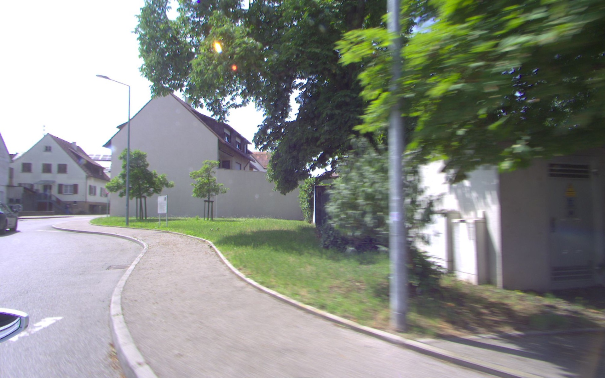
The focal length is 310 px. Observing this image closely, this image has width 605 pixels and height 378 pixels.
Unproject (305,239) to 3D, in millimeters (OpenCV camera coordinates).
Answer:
(74, 1435, 10368)

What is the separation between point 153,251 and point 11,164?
46709mm

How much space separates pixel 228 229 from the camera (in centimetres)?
1262

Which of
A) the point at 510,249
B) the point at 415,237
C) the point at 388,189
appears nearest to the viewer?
the point at 388,189

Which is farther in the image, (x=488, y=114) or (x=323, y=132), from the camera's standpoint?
(x=323, y=132)

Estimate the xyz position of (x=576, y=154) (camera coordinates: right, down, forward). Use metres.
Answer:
(3.08, -0.44, 3.49)

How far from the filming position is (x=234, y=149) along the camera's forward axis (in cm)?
3006

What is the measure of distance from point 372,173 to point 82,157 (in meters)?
52.8

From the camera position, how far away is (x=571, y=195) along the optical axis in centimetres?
526

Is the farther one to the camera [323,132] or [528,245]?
[323,132]

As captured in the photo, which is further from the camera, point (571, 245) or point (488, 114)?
point (571, 245)

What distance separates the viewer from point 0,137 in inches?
1349

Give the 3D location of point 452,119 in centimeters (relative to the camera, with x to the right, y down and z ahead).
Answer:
(141, -68, 292)

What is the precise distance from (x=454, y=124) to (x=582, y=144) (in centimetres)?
159

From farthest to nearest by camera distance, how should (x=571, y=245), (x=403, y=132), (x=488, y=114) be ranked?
(x=571, y=245)
(x=403, y=132)
(x=488, y=114)

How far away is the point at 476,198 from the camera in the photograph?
535 centimetres

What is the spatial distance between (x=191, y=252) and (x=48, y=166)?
45.6 metres

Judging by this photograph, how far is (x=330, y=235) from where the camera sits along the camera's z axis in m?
7.98

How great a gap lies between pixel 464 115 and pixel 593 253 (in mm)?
4663

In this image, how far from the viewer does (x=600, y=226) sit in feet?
17.6

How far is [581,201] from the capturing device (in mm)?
5300

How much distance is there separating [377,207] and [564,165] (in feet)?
12.3

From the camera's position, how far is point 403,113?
3.27m
